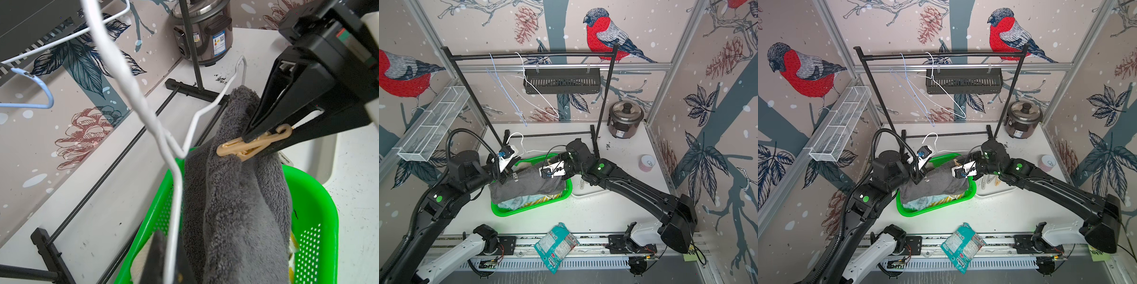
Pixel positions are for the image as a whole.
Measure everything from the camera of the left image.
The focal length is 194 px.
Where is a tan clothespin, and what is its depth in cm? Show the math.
Pixel: (248, 146)
Endpoints: (220, 156), (292, 132)
Size in the image = sqrt((292 - 220)^2 + (156 - 132)^2) = 76 px
True size: about 6.9 cm
Distance from the camera = focal length * true size / size in the image = 194 * 6.9 / 76 = 17.6 cm
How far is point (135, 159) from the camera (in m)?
0.567
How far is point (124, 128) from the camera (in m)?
0.670
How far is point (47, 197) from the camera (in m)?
0.640
